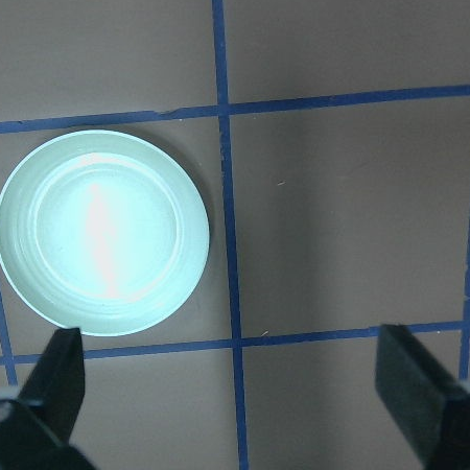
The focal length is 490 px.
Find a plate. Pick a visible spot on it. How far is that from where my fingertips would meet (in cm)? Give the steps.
Where the fingertips would meet: at (229, 336), depth ~ 15.9 cm
Plate: at (19, 230), depth ~ 46.0 cm
Ahead = object depth - fingertip depth = 46.0 - 15.9 = 30.1 cm
Right of the fingertips ~ -17.6 cm
Down from the fingertips ~ -2.7 cm
Straight-line distance = sqrt(ahead**2 + right**2 + down**2) = sqrt(30.1**2 + (-17.6)**2 + (-2.7)**2) = 35.0 cm
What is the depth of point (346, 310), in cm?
50.0
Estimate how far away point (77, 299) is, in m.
0.48
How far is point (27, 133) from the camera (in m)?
0.45
